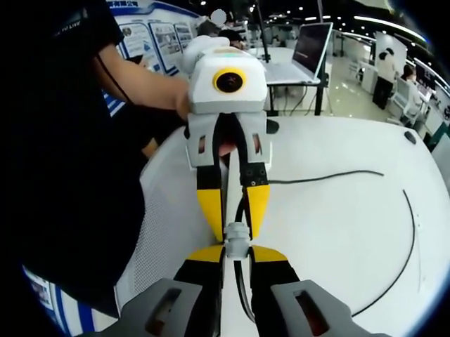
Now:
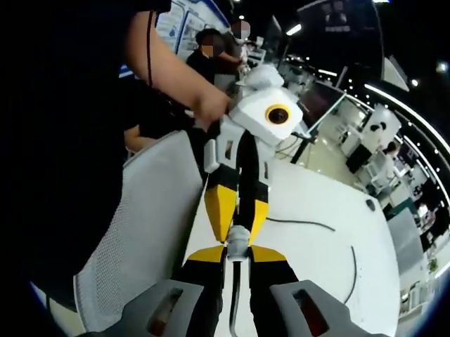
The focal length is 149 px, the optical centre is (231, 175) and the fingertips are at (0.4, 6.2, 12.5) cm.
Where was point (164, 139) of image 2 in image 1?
[166, 142]
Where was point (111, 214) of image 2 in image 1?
[141, 222]
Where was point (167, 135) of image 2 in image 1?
[168, 138]
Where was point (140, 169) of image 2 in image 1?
[157, 174]
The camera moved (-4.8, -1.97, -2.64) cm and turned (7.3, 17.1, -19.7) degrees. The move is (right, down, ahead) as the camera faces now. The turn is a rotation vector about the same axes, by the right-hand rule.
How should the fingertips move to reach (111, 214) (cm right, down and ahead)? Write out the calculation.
Match in image 1: (141, 222)
Lens distortion: large, but it has little effect on this depth
Corrected for the turn = (141, 222) rotated by (-7.3, -17.1, 19.7) degrees = (38, 207)
Parallax in x = 38 − 111 = -73 px
Pixels from centre = 38 − 231 = -193 px
Depth = (focal length × move right − pixels from centre × move ahead) / parallax = (149 × (-4.8) − (-193) × (-2.64)) / (-73) = (-715.2 − 509.52) / (-73) = -1224.72 / (-73) = 16.8 cm
Right of the camera ≈ -18.6 cm
Down from the camera ≈ 6.0 cm
From the fingertips = (right, down, depth) − fingertips = (-18.6, 6.0, 16.8) − (0.4, 6.2, 12.5) = (-19.0, -0.2, 4.3) cm
Between the fingers? no
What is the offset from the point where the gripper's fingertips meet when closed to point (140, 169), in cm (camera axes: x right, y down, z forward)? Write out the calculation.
Match in image 1: (157, 174)
Lens distortion: large, but it has little effect on this depth
Corrected for the turn = (157, 174) rotated by (-7.3, -17.1, 19.7) degrees = (94, 155)
Parallax in x = 94 − 140 = -46 px
Pixels from centre = 94 − 231 = -137 px
Depth = (focal length × move right − pixels from centre × move ahead) / parallax = (149 × (-4.8) − (-137) × (-2.64)) / (-46) = (-715.2 − 361.68) / (-46) = -1076.88 / (-46) = 23.4 cm
Right of the camera ≈ -16.4 cm
Down from the camera ≈ -1.0 cm
From the fingertips = (right, down, depth) − fingertips = (-16.4, -1.0, 23.4) − (0.4, 6.2, 12.5) = (-16.8, -7.2, 10.9) cm
Between the fingers? no
